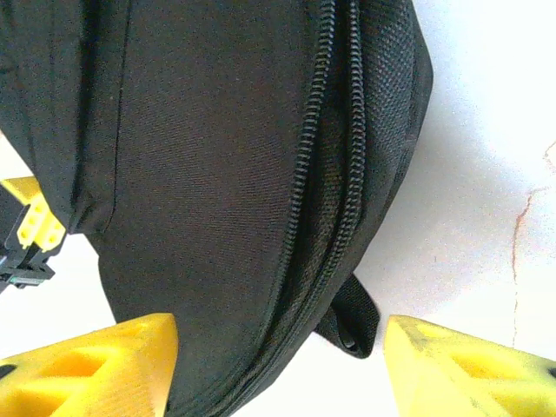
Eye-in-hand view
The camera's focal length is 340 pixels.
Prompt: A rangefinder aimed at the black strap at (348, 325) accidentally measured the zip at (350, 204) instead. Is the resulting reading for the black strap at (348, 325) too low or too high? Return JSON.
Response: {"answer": "too low"}

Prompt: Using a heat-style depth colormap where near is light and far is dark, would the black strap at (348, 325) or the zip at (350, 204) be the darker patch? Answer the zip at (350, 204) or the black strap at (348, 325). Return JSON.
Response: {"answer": "the black strap"}

